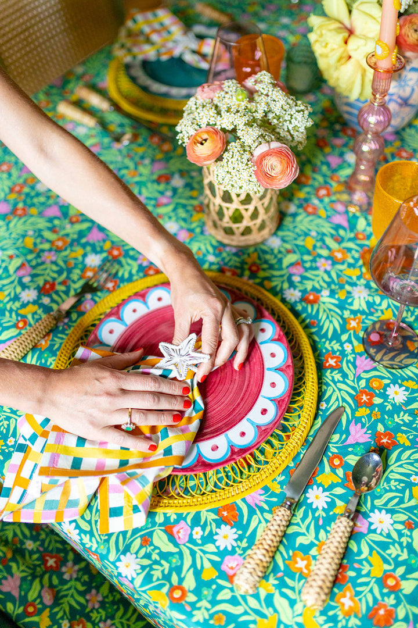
Can I get the width of the rattan placemat seen at (265, 453)? (in inches) Return JSON.
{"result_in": 11.1}
Give the true size of the pink glass candlestick holder along its longest axis. (in inches) Return JSON.
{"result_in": 9.2}
Width across the pink scalloped plate, please. (in inches) Return JSON.
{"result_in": 9.6}
